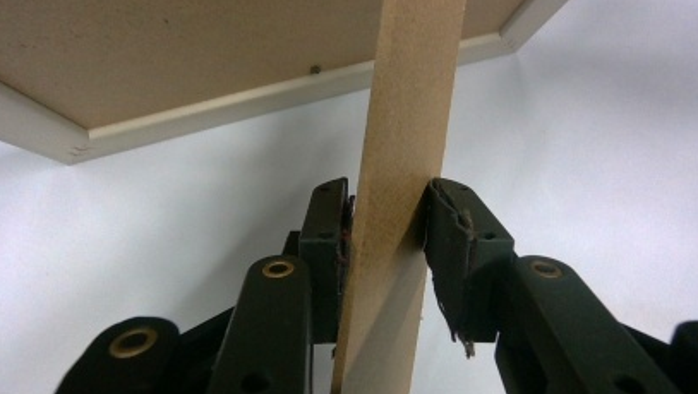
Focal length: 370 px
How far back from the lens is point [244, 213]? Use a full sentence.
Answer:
Along the camera's viewing axis, point [244, 213] is 0.181 m out.
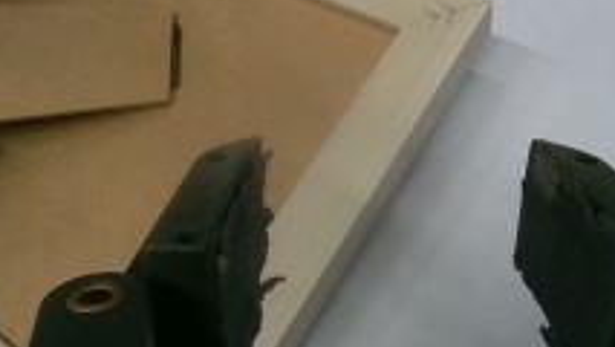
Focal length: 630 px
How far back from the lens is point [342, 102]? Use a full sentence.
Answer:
Along the camera's viewing axis, point [342, 102] is 0.224 m out.
